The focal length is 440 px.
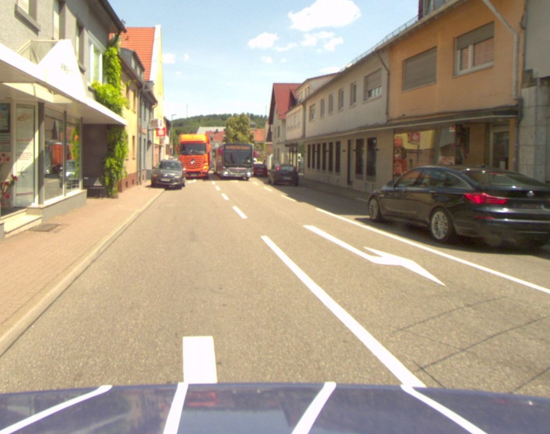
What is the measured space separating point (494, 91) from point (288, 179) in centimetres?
1584

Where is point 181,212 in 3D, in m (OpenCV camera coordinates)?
(-3.19, -0.14, 14.18)

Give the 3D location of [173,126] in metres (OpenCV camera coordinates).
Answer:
(-15.62, -13.46, 62.97)

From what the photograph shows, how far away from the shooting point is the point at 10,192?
28.6 ft

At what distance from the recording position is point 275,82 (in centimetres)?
5749

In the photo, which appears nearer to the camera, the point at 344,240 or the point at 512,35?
the point at 344,240

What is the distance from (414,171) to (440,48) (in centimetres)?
540

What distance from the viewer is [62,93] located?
7.39 m

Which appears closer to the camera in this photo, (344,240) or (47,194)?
(344,240)

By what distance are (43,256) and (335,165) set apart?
80.4 ft

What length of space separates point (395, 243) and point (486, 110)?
6.94 meters

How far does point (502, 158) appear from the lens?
57.9 ft

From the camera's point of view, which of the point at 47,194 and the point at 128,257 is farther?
the point at 47,194

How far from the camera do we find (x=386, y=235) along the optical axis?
1081cm

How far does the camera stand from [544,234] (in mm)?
7784

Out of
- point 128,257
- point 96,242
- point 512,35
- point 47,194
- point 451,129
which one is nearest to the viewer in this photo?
point 128,257

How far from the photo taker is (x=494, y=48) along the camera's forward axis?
14217 millimetres

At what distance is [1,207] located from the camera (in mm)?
8709

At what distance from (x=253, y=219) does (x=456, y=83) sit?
8523mm

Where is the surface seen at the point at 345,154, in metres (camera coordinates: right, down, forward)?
(3.85, -3.85, 27.33)

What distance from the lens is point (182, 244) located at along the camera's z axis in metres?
8.84

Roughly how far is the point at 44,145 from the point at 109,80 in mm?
7821

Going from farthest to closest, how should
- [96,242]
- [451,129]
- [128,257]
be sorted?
[451,129] > [96,242] > [128,257]
